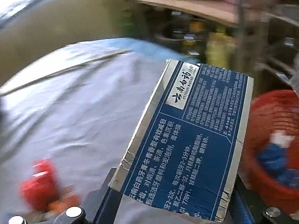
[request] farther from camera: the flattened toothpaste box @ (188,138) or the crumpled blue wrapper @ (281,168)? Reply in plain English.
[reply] That would be the crumpled blue wrapper.
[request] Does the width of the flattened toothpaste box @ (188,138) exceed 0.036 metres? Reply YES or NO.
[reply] YES
